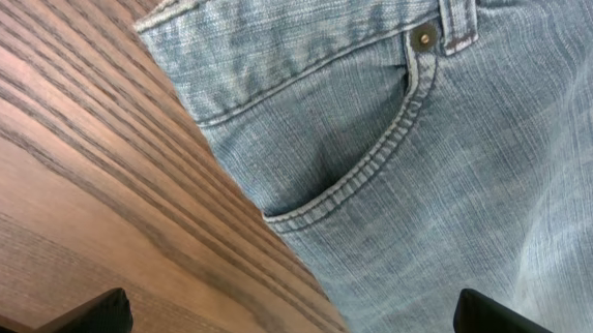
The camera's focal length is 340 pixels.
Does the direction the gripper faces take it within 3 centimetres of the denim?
Nope
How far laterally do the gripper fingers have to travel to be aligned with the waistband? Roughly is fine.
Left 2 centimetres
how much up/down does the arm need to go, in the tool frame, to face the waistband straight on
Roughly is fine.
Up 6 centimetres
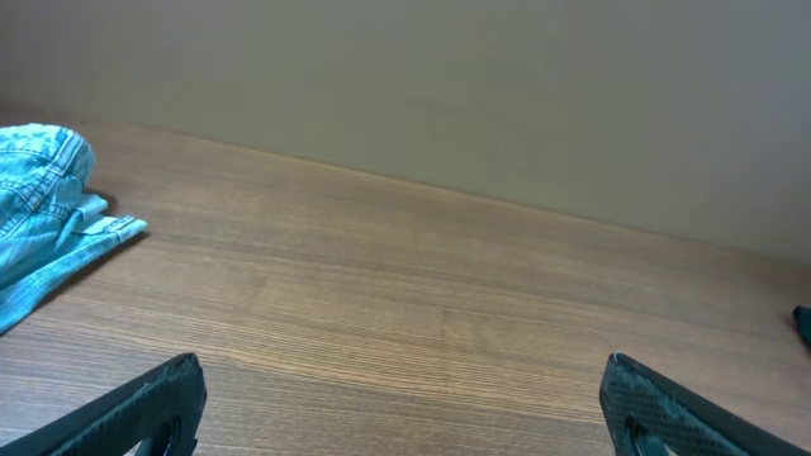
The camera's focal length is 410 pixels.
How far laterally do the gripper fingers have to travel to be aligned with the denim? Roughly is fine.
Left 29 centimetres
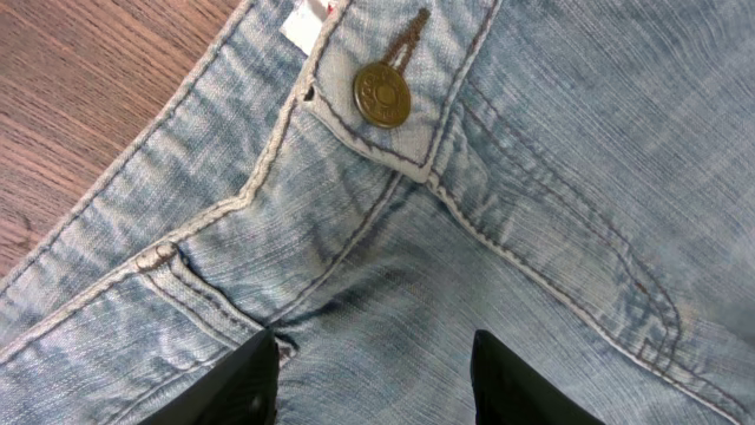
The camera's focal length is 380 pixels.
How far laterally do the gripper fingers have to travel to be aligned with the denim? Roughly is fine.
Right 7 centimetres
